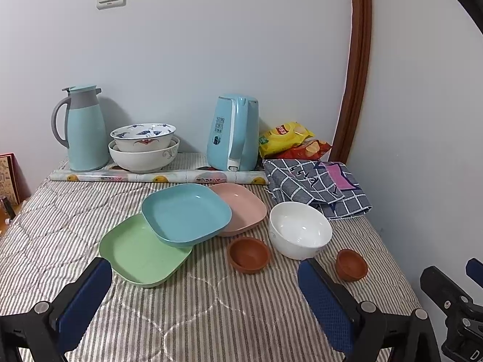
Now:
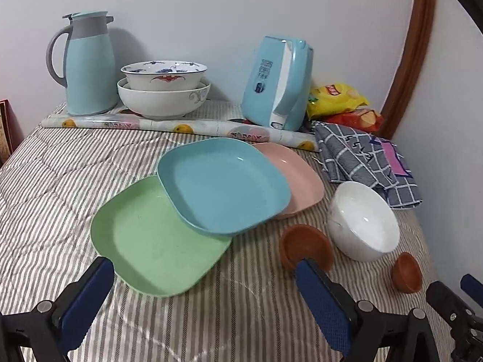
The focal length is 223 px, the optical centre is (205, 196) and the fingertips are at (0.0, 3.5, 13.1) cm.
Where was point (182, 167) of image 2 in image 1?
[158, 205]
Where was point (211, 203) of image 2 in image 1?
[178, 227]
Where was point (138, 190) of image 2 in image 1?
[129, 224]
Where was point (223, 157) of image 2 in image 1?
[186, 197]
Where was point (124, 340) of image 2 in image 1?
[123, 318]
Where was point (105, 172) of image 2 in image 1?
[105, 213]
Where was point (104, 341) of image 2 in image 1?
[109, 320]
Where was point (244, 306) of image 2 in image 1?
[204, 294]
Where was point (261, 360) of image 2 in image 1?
[219, 329]
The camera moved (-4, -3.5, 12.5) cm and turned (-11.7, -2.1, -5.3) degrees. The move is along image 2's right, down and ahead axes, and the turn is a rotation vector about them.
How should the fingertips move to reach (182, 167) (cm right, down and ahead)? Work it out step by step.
Match in image 1: (158, 205)
Lens distortion: small
Without the rotation = (158, 205) rotated by (11.7, 2.1, 5.3) degrees = (167, 155)
Parallax in x = 167 - 182 = -15 px
Pixels from centre = 167 - 205 = -38 px
Depth = (focal length · move right - pixels from centre · move ahead) / parallax = (223 · (-4) - (-38) · 12.5) / (-15) = (-892 - (-475)) / (-15) = -417 / (-15) = 27.8 cm
Right of the camera = (x - centre x) · depth / focal length = (182 - 205) · 27.8 / 223 = -2.9 cm
Down from the camera = (y - centre y) · depth / focal length = (167 - 196) · 27.8 / 223 = -3.6 cm
Offset = (right, down, depth) - fingertips = (-2.9, -3.6, 27.8) - (0.0, 3.5, 13.1) = (-2.9, -7.1, 14.7) cm
If I closed now, would that point be between the fingertips? no
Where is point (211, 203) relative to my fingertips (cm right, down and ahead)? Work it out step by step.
Match in image 1: (178, 227)
Lens distortion: small
Without the rotation = (178, 227) rotated by (11.7, 2.1, 5.3) degrees = (186, 179)
Parallax in x = 186 - 211 = -25 px
Pixels from centre = 186 - 205 = -19 px
Depth = (focal length · move right - pixels from centre · move ahead) / parallax = (223 · (-4) - (-19) · 12.5) / (-25) = (-892 - (-237.5)) / (-25) = -654.5 / (-25) = 26.2 cm
Right of the camera = (x - centre x) · depth / focal length = (211 - 205) · 26.2 / 223 = 0.7 cm
Down from the camera = (y - centre y) · depth / focal length = (203 - 196) · 26.2 / 223 = 0.8 cm
Offset = (right, down, depth) - fingertips = (0.7, 0.8, 26.2) - (0.0, 3.5, 13.1) = (0.7, -2.7, 13.1) cm
If I closed now, would that point be between the fingertips? no
